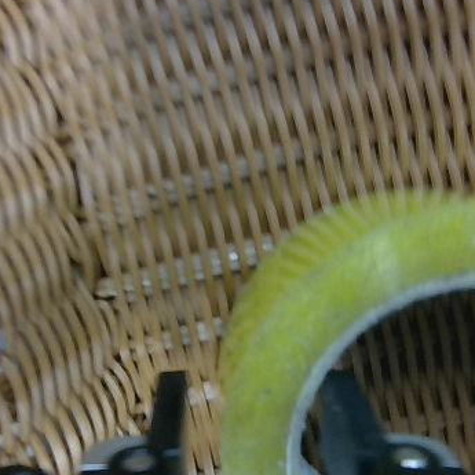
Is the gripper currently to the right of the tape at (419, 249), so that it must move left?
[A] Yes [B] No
B

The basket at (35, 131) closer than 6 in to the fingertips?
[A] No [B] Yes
B

